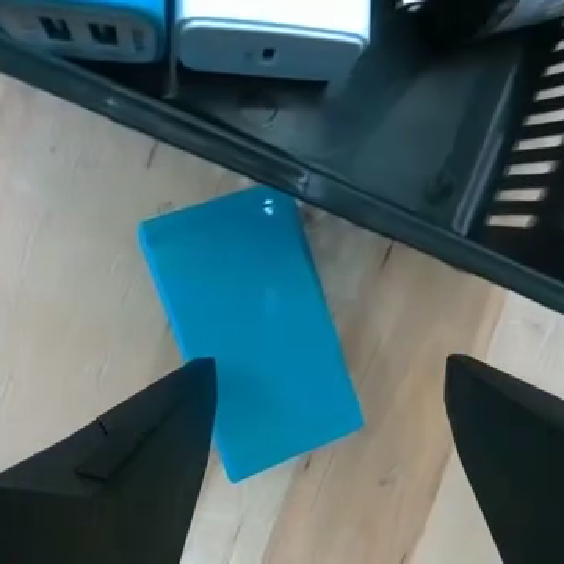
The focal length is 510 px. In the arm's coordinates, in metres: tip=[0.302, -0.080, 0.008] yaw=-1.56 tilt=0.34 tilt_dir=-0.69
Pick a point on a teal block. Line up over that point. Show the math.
Teal block: at (251, 345)
Where the gripper would land: (323, 365)
Offset right in the image ≈ -0.016 m
Offset up in the image ≈ 0.005 m
Image right, in the arm's axes = (cos(yaw), sin(yaw)) = (cos(-1.56), sin(-1.56)) = (0.011, -1.000)
Image up, in the arm's axes = (-sin(yaw), cos(yaw)) = (1.000, 0.011)
Move = offset right × image right + offset up × image up = -0.016 × (0.011, -1.000) + 0.005 × (1.000, 0.011) = (0.005, 0.016) m
Goal = tip + move = (0.302, -0.080) + (0.005, 0.016) = (0.307, -0.064) m
Distance to move = √(0.005² + 0.016²) = 0.017 m
Already lined up (within 0.02 m)? 0.017 < 0.02, so yes
